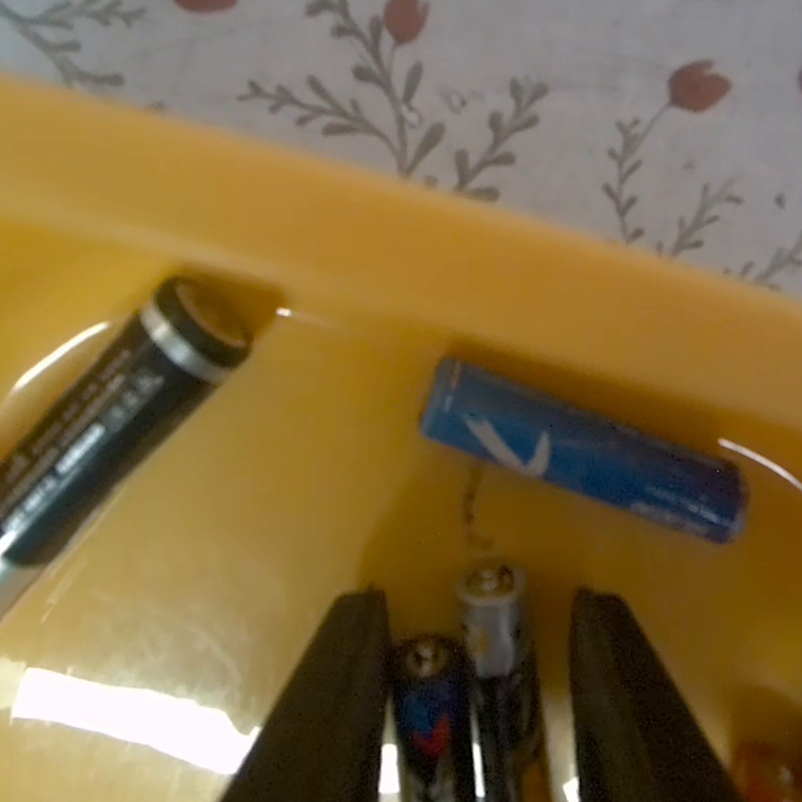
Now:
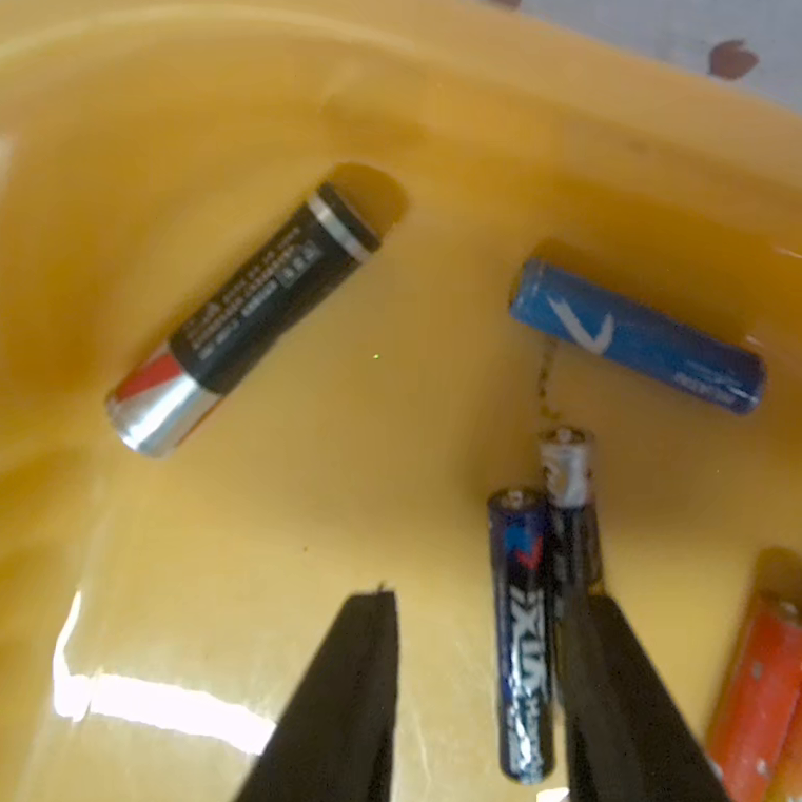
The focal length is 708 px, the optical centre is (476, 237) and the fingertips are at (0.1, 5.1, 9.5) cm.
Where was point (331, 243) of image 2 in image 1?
[173, 370]
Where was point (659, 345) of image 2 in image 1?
[609, 468]
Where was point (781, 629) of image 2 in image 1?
out of view
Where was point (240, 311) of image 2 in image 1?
[55, 466]
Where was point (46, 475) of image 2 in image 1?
out of view
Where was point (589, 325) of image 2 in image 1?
[519, 447]
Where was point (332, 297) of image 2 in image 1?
[182, 428]
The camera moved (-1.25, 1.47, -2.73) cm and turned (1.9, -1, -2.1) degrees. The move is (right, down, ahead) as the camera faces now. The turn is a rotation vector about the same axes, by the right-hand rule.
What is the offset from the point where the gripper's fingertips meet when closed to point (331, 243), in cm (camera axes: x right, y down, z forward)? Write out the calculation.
In image 1: (173, 370)
Lens distortion: small
Without the rotation = (173, 370) rotated by (-1.9, 1, 2.1) degrees = (181, 382)
Disparity in x = 181 - 331 = -150 px
Pixels from centre = 181 - 476 = -295 px
Depth = (focal length * move right - pixels from centre * move ahead) / disparity = (708 * (-1.25) - (-295) * (-2.73)) / (-150) = (-885 - 805.35) / (-150) = -1690.35 / (-150) = 11.3 cm
Right of the camera = (x - centre x) * depth / focal length = (331 - 476) * 11.3 / 708 = -2.3 cm
Down from the camera = (y - centre y) * depth / focal length = (243 - 237) * 11.3 / 708 = 0.1 cm
From the fingertips = (right, down, depth) - fingertips = (-2.3, 0.1, 11.3) - (0.1, 5.1, 9.5) = (-2.4, -5.0, 1.8) cm
Is that point where the fingertips would close? no
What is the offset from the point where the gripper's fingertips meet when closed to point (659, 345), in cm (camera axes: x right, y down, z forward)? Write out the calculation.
In image 1: (609, 468)
Lens distortion: small
Without the rotation = (609, 468) rotated by (-1.9, 1, 2.1) degrees = (614, 500)
Disparity in y = 500 - 345 = 155 px
Pixels from centre = 500 - 237 = 263 px
Depth = (focal length * move down - pixels from centre * move ahead) / disparity = (708 * 1.47 - 263 * (-2.73)) / 155 = (1040.76 - (-717.99)) / 155 = 1758.75 / 155 = 11.3 cm
Right of the camera = (x - centre x) * depth / focal length = (659 - 476) * 11.3 / 708 = 2.9 cm
Down from the camera = (y - centre y) * depth / focal length = (345 - 237) * 11.3 / 708 = 1.7 cm
From the fingertips = (right, down, depth) - fingertips = (2.9, 1.7, 11.3) - (0.1, 5.1, 9.5) = (2.8, -3.4, 1.8) cm
Is that point where the fingertips would close? no
